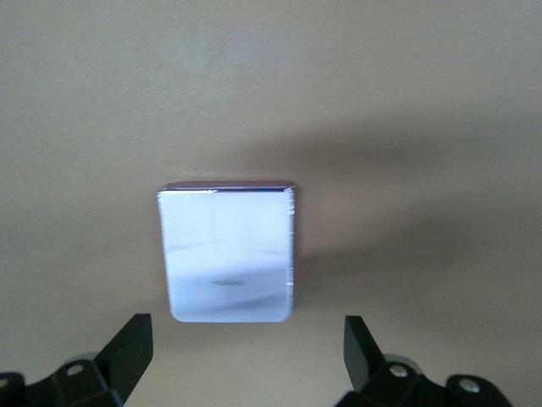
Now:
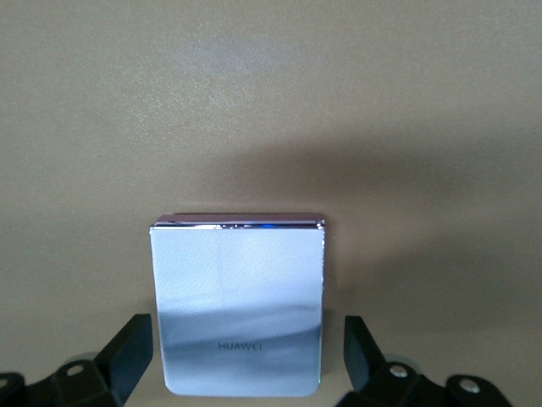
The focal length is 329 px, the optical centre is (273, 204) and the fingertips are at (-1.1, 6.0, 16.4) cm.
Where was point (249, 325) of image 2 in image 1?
[236, 266]
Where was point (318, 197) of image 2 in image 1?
[291, 170]
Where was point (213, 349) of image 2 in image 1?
[209, 285]
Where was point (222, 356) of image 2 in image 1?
[216, 291]
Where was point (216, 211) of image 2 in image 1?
[209, 180]
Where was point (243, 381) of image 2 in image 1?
[232, 310]
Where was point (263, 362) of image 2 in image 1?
[247, 295]
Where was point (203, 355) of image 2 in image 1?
[201, 290]
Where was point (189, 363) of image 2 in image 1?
[191, 296]
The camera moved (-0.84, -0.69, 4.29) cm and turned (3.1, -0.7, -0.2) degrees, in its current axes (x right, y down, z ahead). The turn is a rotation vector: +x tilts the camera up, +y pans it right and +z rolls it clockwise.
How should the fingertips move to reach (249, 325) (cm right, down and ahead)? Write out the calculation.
Same point in image 1: (236, 266)
Lens distortion: small
Corrected for the turn = (236, 266) rotated by (-3.1, 0.7, 0.2) degrees = (239, 284)
Shift in y = 284 − 325 = -41 px
Pixels from centre = 284 − 204 = 80 px
Depth = (focal length × move down − pixels from centre × move ahead) / shift = (329 × (-0.69) − 80 × 4.29) / (-41) = (-227.01 − 343.2) / (-41) = -570.21 / (-41) = 13.9 cm
Right of the camera = (x − centre x) × depth / focal length = (249 − 273) × 13.9 / 329 = -1.0 cm
Down from the camera = (y − centre y) × depth / focal length = (325 − 204) × 13.9 / 329 = 5.1 cm
From the fingertips = (right, down, depth) − fingertips = (-1.0, 5.1, 13.9) − (-1.1, 6.0, 16.4) = (0.1, -0.9, -2.5) cm
Would the fingertips close on that exact spot? maybe
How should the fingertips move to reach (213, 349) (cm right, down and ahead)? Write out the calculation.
Same point in image 1: (209, 285)
Lens distortion: small
Corrected for the turn = (209, 285) rotated by (-3.1, 0.7, 0.2) degrees = (212, 304)
Shift in y = 304 − 349 = -45 px
Pixels from centre = 304 − 204 = 100 px
Depth = (focal length × move down − pixels from centre × move ahead) / shift = (329 × (-0.69) − 100 × 4.29) / (-45) = (-227.01 − 429) / (-45) = -656.01 / (-45) = 14.6 cm
Right of the camera = (x − centre x) × depth / focal length = (213 − 273) × 14.6 / 329 = -2.7 cm
Down from the camera = (y − centre y) × depth / focal length = (349 − 204) × 14.6 / 329 = 6.4 cm
From the fingertips = (right, down, depth) − fingertips = (-2.7, 6.4, 14.6) − (-1.1, 6.0, 16.4) = (-1.6, 0.4, -1.8) cm
Would the fingertips close on that exact spot? yes
